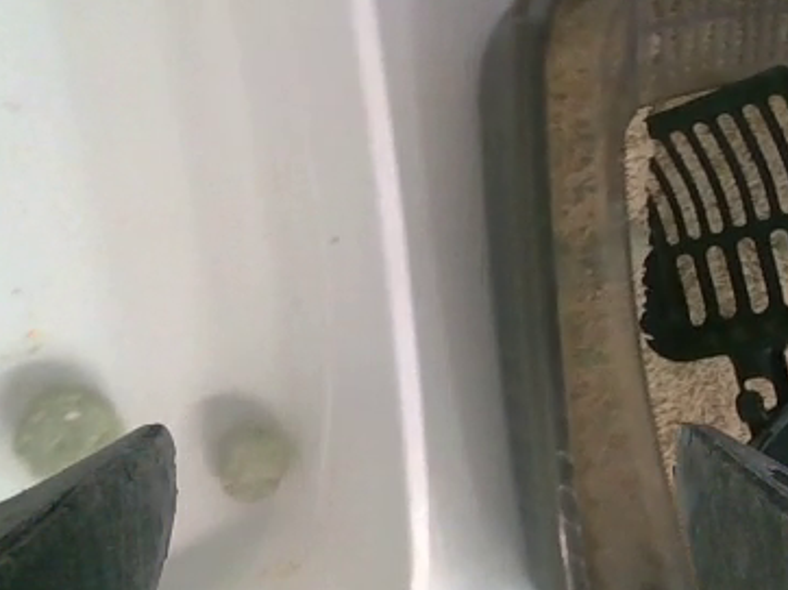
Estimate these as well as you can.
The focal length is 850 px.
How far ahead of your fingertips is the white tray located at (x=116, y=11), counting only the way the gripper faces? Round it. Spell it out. nineteen centimetres
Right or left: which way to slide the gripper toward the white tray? left
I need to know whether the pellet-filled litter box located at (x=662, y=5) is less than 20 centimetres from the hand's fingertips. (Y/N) N
